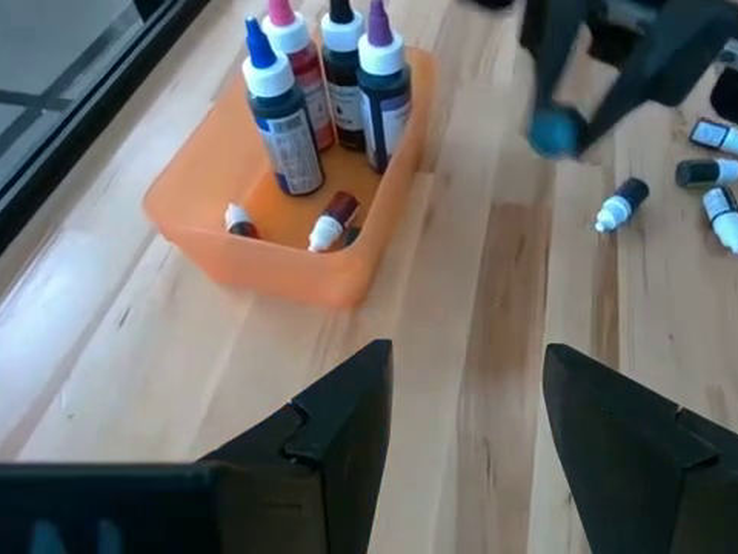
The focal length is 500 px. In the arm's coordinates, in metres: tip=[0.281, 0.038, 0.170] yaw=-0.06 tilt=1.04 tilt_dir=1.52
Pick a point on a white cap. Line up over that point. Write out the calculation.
White cap: at (328, 228)
Spot straight below the gripper: (462, 541)
Gap right in the image: about -0.081 m
Gap up in the image: about 0.175 m
Image right, in the arm's axes = (cos(yaw), sin(yaw)) = (cos(-0.06), sin(-0.06)) = (0.998, -0.060)
Image up, in the arm's axes = (-sin(yaw), cos(yaw)) = (0.060, 0.998)
Move = gap right * image right + gap up * image up = -0.081 * (0.998, -0.060) + 0.175 * (0.060, 0.998) = (-0.070, 0.180) m
Goal = tip + move = (0.281, 0.038) + (-0.070, 0.180) = (0.211, 0.218) m
Distance to move = sqrt((-0.070)^2 + 0.180^2) = 0.193 m
Lined up before the move (within 0.02 m)? 0.193 >= 0.02, so no
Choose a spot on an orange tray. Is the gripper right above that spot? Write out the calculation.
Orange tray: at (219, 170)
Spot straight below the gripper: (462, 541)
Gap right in the image: about -0.156 m
Gap up in the image: about 0.212 m
Image right, in the arm's axes = (cos(yaw), sin(yaw)) = (cos(-0.06), sin(-0.06)) = (0.998, -0.060)
Image up, in the arm's axes = (-sin(yaw), cos(yaw)) = (0.060, 0.998)
Move = gap right * image right + gap up * image up = -0.156 * (0.998, -0.060) + 0.212 * (0.060, 0.998) = (-0.143, 0.221) m
Goal = tip + move = (0.281, 0.038) + (-0.143, 0.221) = (0.138, 0.259) m
Distance to move = sqrt((-0.143)^2 + 0.221^2) = 0.263 m
Lined up (within 0.02 m)? 0.263 >= 0.02, so no
